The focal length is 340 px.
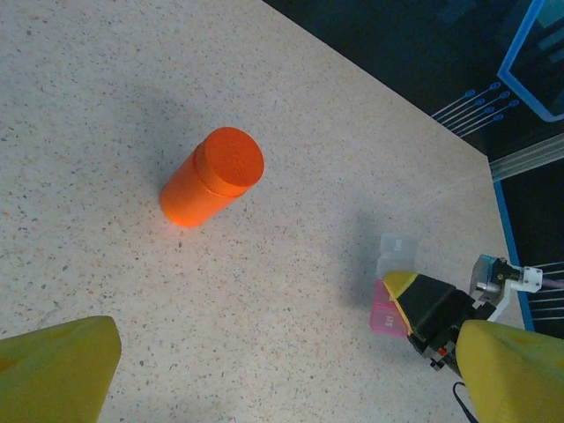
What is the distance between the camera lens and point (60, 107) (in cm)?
30.2

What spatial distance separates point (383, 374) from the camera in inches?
16.60

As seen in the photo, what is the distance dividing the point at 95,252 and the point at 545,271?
849 millimetres

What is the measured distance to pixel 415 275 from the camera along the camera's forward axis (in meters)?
0.360

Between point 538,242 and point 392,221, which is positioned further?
point 538,242

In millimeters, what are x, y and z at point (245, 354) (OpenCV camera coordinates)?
(-35, 138, 328)

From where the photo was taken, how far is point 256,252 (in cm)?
37.2

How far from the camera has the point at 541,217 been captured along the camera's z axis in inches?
29.99

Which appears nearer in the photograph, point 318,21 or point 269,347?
point 269,347

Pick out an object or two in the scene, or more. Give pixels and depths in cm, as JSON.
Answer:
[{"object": "orange bottle", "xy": [211, 176], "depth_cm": 24.9}]

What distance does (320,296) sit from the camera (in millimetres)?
403

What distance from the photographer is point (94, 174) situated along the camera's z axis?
301 mm

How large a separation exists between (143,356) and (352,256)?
280 mm

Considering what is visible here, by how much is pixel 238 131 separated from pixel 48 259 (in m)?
0.176

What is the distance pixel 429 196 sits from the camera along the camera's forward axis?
62.0 centimetres

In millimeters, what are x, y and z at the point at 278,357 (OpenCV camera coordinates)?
(-4, 149, 348)

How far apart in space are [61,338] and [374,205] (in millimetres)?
485

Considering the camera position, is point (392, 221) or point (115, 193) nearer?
point (115, 193)
